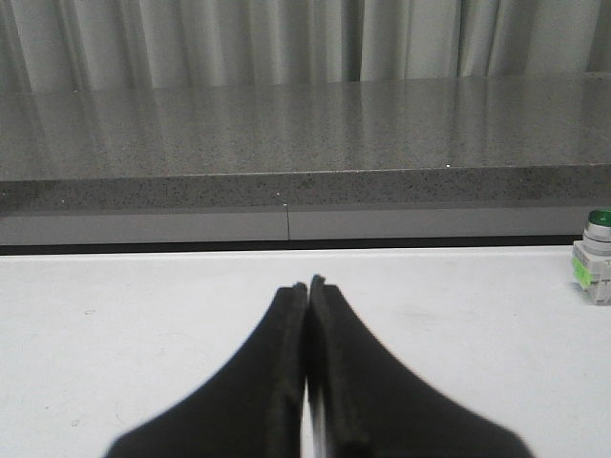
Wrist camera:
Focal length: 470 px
How far off is the surface at (x=206, y=65) from the surface at (x=172, y=83)? Use a full sentence.
A straight line from the surface at (x=172, y=83) to the surface at (x=206, y=65) would be 9.6 cm long.
How far from the camera would you say the surface at (x=221, y=218) is? Use a full sentence.
The depth of the surface at (x=221, y=218) is 54.2 cm.
Which lies at a shorter distance from the camera: the surface at (x=18, y=413) or the surface at (x=435, y=187)? Use a full sentence.
The surface at (x=18, y=413) and the surface at (x=435, y=187) differ in depth, and the closer of them is the surface at (x=18, y=413).
From this vantage point, how far off is the surface at (x=206, y=65)? Use a full sentence.
The surface at (x=206, y=65) is at a depth of 111.5 cm.
Can you see whether the surface at (x=200, y=226) or the surface at (x=172, y=83) is farther from the camera? Use a full sentence.
Between the surface at (x=200, y=226) and the surface at (x=172, y=83), the one lying at greater depth is the surface at (x=172, y=83).
Given 100 cm, is the surface at (x=155, y=269) nearer the camera than that? (Y/N)
Y
how far apart the surface at (x=200, y=226) and the surface at (x=18, y=413)
Use a full sentence.
Between the surface at (x=200, y=226) and the surface at (x=18, y=413), the distance is 25.9 cm.
How much distance lies between the surface at (x=435, y=187) and the surface at (x=221, y=218), point to point? Use a full sentence.
Measured point to point, the surface at (x=435, y=187) and the surface at (x=221, y=218) are 24.3 cm apart.
